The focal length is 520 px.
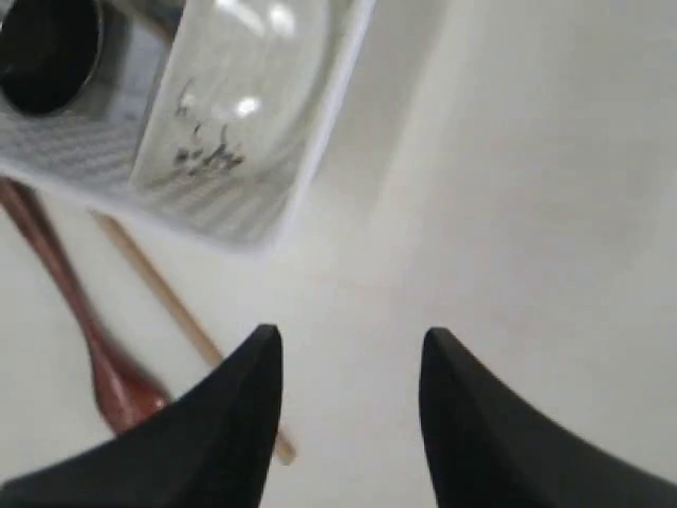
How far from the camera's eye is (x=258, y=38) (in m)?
0.23

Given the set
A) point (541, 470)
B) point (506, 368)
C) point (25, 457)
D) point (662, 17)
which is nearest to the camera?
point (541, 470)

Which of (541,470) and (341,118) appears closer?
(541,470)

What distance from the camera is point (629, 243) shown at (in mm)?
238

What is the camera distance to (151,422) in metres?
0.07

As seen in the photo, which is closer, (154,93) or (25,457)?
(154,93)

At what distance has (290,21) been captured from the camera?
0.23m

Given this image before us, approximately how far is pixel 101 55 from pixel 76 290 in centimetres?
12.5

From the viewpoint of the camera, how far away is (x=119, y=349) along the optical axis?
0.29 meters

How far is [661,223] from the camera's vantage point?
23.4 cm

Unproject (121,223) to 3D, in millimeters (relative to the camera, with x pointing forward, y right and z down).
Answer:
(274, -113, -5)

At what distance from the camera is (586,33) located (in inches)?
8.72

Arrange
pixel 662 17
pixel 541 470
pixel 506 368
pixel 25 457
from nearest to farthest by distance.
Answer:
pixel 541 470, pixel 662 17, pixel 506 368, pixel 25 457

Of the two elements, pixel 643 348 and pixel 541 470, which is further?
pixel 643 348

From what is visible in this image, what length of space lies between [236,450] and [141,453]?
0.63 inches

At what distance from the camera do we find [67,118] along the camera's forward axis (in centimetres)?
25.8

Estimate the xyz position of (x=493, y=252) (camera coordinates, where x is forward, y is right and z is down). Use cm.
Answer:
(24.9, 7.4, 0.9)

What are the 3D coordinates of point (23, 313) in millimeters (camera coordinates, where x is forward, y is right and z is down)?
(296, -176, 45)

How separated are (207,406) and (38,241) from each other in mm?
248

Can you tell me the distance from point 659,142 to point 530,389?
0.425ft

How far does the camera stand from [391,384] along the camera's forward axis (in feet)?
0.90

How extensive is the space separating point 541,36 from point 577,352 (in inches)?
5.80

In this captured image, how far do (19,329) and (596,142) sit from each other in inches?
12.46
